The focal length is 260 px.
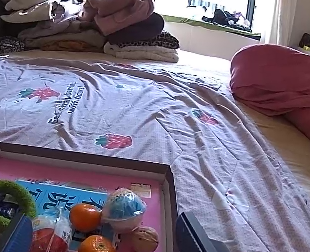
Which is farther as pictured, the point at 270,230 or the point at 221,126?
the point at 221,126

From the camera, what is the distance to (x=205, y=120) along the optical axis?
2.133ft

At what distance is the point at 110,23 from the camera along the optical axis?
118.0 centimetres

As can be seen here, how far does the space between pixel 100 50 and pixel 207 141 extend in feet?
3.046

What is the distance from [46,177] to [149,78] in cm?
60.8

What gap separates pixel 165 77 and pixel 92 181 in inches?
23.19

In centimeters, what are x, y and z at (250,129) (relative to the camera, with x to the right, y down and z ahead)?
(24.6, 0.5, 62.7)

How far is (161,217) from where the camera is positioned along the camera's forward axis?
1.095 ft

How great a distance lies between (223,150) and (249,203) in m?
0.164

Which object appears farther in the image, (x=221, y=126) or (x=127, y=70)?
(x=127, y=70)

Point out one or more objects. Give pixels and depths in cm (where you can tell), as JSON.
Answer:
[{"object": "walnut", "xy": [144, 238], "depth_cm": 26.5}, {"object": "blue-and-white ball", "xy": [124, 208], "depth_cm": 26.8}, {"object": "green ring", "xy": [6, 203]}, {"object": "red wrapped snack", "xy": [48, 240], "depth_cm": 21.0}]

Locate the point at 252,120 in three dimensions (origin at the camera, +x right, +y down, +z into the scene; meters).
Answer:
(0.296, -0.020, 0.738)

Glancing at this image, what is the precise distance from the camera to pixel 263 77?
2.673 ft

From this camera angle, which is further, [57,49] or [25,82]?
[57,49]

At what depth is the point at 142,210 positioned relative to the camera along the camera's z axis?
28.0cm

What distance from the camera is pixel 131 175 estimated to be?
408mm

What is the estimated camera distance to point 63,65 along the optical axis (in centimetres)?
91.0

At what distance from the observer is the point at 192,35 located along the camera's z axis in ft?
9.109
